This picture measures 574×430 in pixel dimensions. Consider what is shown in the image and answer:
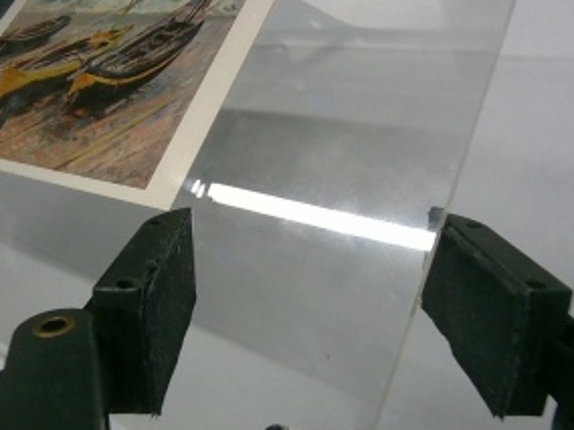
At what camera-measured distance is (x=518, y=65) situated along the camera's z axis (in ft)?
0.72

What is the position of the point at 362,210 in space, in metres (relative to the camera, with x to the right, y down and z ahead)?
(0.031, -0.002, 0.183)

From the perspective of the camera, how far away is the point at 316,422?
0.435 feet

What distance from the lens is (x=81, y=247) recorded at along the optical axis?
230mm

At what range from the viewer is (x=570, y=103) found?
0.20 metres

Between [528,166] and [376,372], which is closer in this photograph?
[376,372]

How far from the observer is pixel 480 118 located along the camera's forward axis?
20.6 centimetres

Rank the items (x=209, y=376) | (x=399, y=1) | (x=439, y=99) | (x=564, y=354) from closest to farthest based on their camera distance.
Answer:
(x=564, y=354)
(x=209, y=376)
(x=439, y=99)
(x=399, y=1)

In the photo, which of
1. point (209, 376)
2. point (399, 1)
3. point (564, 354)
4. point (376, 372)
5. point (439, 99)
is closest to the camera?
point (564, 354)

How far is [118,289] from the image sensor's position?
0.225ft

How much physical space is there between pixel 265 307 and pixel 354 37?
0.17 m

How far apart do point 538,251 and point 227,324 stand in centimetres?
11.9

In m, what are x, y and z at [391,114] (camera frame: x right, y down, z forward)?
(0.049, -0.048, 0.210)

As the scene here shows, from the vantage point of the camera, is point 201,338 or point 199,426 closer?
point 199,426

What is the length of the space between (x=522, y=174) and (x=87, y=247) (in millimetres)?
209

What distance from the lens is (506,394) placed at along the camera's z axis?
7.1 cm

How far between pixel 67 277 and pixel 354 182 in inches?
5.98

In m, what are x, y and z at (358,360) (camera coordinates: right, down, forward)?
(0.023, 0.048, 0.144)

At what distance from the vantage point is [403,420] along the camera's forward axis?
5.43 inches

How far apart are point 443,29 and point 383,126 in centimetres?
7.7

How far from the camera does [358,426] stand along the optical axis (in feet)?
0.45

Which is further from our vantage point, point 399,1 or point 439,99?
point 399,1

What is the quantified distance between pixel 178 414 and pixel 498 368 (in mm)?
124
